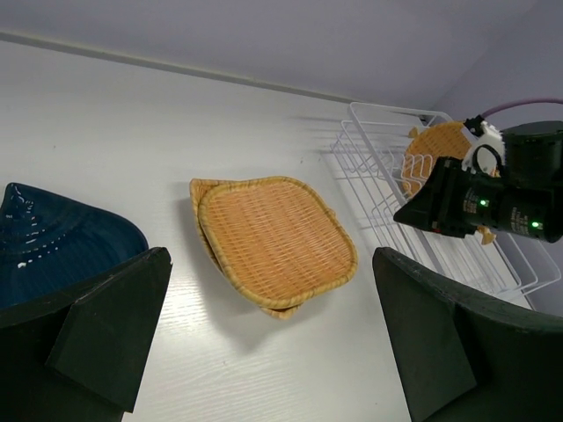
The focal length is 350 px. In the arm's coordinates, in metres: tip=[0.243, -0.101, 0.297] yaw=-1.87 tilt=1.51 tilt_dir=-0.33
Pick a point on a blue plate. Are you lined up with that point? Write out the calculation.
Blue plate: at (59, 241)
Going straight down, the gripper lands at: (167, 374)
Error right in the image ≈ -0.141 m
Error up in the image ≈ 0.119 m
Image right, in the arm's axes = (cos(yaw), sin(yaw)) = (cos(-1.87), sin(-1.87)) = (-0.295, -0.956)
Image up, in the arm's axes = (-sin(yaw), cos(yaw)) = (0.956, -0.295)
Move = error right × image right + error up × image up = -0.141 × (-0.295, -0.956) + 0.119 × (0.956, -0.295) = (0.155, 0.100) m
Goal = tip + move = (0.243, -0.101) + (0.155, 0.100) = (0.398, -0.001) m
Length of the move = √(0.155² + 0.100²) = 0.184 m
Lined up (within 0.02 m)? 0.184 ≥ 0.02, so no
